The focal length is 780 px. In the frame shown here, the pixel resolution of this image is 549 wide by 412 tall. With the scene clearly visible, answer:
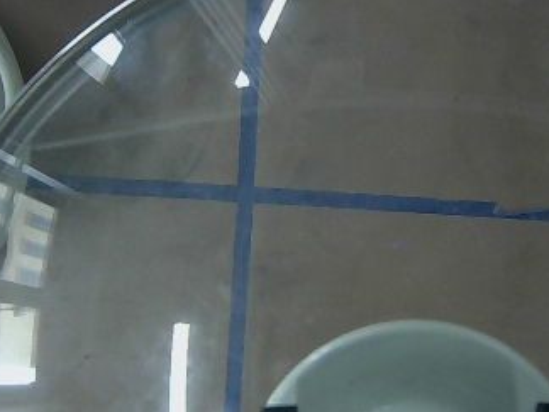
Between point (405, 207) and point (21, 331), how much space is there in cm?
26.8

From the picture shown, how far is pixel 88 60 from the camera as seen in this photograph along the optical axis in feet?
0.711

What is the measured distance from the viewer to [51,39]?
47.2 centimetres

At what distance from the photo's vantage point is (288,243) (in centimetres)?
42.4

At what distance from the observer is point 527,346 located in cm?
46.3

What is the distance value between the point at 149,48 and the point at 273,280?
0.715 feet

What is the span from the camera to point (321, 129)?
423 millimetres

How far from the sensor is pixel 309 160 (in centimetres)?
43.3

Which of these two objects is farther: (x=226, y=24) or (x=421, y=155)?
(x=421, y=155)

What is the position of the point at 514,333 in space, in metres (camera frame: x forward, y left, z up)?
(0.465, -0.144, -0.077)

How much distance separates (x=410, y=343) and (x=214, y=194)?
0.709 feet

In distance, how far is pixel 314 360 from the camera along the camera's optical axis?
170 millimetres

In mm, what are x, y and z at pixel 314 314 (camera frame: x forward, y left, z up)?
(427, -22, -58)

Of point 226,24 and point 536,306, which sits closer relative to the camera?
point 226,24

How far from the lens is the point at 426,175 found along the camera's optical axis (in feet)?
1.502

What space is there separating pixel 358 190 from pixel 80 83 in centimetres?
26.0

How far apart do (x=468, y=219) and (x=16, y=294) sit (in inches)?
11.57

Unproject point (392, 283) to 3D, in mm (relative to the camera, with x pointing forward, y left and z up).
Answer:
(462, -69, -46)

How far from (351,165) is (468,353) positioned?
293 millimetres

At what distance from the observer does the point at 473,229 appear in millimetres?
464
